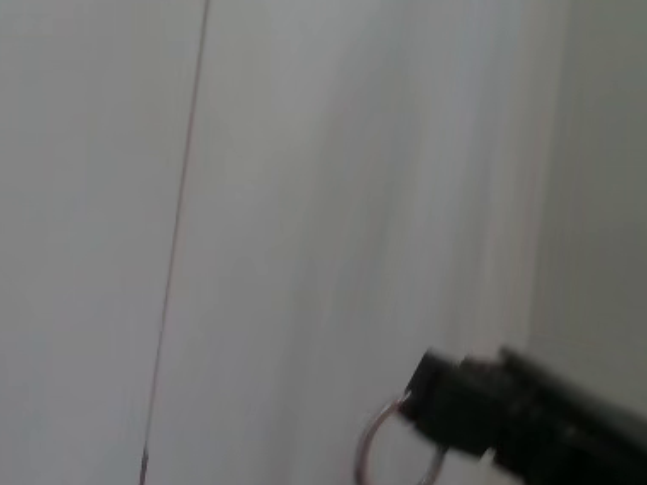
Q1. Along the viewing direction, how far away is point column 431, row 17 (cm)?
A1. 100.1 centimeters.

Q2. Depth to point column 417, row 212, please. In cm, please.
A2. 102.4 centimeters.

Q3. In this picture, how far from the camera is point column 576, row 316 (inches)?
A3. 61.5 inches.

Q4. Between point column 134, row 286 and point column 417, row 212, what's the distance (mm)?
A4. 487 millimeters.

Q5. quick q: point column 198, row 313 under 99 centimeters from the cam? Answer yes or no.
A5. Yes.

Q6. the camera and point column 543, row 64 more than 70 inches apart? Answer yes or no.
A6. No.

